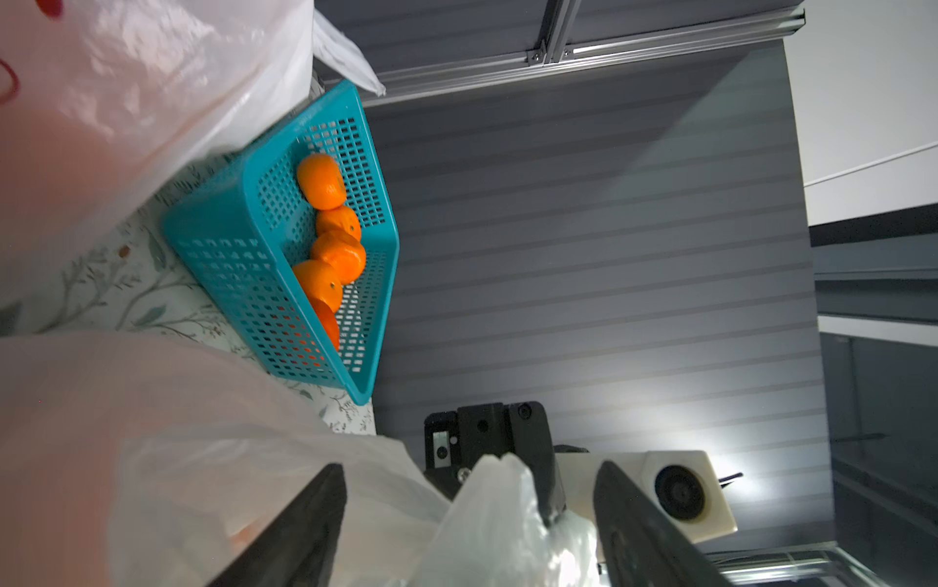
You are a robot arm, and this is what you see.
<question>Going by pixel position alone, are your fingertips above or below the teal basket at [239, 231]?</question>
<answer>below</answer>
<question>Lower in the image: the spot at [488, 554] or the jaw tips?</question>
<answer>the spot at [488, 554]</answer>
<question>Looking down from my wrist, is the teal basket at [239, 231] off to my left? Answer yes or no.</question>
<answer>yes</answer>
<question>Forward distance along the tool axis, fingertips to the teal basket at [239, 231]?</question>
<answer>around 0.170 m</answer>
